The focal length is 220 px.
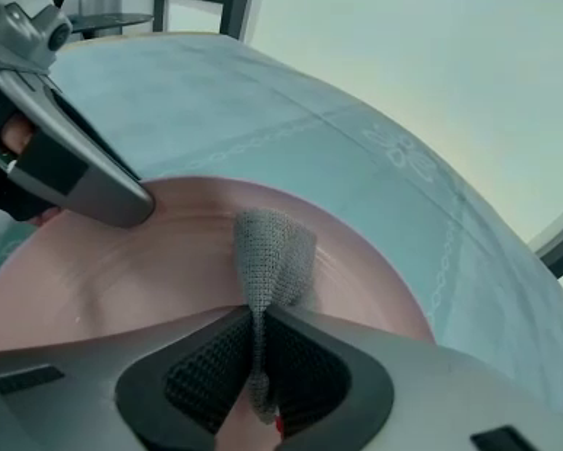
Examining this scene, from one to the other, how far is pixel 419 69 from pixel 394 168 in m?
0.569

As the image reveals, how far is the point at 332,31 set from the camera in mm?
648

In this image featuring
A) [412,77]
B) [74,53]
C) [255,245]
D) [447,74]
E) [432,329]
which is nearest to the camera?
[255,245]

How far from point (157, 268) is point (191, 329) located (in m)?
0.062

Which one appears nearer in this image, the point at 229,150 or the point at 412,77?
the point at 229,150

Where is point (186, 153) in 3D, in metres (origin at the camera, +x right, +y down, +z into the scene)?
(-0.093, -0.070, 0.196)

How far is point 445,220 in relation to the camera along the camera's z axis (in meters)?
0.265

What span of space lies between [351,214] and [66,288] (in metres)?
0.233

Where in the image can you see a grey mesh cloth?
(271, 246)

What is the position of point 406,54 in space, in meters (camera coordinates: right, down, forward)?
(0.433, -0.548, 0.555)

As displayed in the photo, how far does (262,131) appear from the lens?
255 mm

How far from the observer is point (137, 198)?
0.339 feet

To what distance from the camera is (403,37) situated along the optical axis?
1.724 ft

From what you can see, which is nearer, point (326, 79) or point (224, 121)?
point (224, 121)

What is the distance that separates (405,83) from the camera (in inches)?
24.13

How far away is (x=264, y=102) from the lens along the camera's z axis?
0.307 meters

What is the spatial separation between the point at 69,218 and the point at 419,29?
921 millimetres

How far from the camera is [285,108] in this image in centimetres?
31.4
